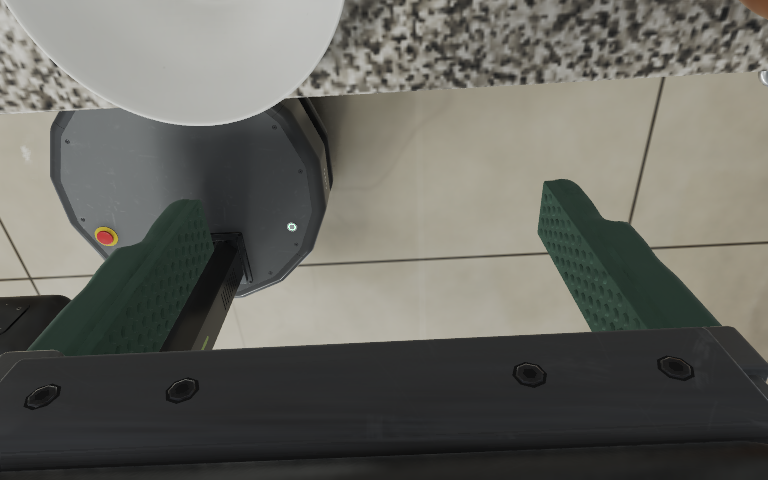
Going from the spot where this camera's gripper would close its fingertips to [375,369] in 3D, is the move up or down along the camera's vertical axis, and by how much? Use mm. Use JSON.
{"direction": "down", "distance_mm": 27}

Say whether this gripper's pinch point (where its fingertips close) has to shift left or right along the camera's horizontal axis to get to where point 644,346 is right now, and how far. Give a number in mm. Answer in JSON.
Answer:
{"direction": "right", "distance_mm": 43}

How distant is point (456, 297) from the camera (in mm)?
1453

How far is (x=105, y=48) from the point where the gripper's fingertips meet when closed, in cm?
23.5

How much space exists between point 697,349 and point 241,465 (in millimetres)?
66

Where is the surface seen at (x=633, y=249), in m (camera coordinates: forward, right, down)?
(0.119, 0.061, 0.002)

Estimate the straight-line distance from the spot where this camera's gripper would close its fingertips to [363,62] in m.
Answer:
0.232

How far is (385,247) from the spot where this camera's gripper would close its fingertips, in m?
1.198

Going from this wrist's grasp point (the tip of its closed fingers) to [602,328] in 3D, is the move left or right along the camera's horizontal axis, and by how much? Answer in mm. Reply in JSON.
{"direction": "right", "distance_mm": 56}

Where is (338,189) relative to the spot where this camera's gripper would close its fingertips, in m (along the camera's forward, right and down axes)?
(1.105, -0.115, -0.123)

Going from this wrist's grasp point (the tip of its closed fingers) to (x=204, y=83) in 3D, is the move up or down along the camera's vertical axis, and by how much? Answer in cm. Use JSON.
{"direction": "up", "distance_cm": 9.1}

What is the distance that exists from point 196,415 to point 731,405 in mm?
71

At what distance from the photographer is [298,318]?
149.1cm

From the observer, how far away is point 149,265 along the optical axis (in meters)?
0.126

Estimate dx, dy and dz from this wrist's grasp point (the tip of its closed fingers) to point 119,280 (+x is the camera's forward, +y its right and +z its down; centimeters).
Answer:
(-4.4, -6.1, 1.8)

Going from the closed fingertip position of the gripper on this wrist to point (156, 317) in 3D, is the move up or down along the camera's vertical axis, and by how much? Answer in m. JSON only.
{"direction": "down", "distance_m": 0.028}

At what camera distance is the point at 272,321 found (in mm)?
1497

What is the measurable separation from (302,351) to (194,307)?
0.843 metres

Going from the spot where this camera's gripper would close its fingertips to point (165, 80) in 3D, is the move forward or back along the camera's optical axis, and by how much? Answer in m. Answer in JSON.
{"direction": "forward", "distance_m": 0.141}

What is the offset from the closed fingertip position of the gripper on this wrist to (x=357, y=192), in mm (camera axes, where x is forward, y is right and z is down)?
(1110, -65, -116)
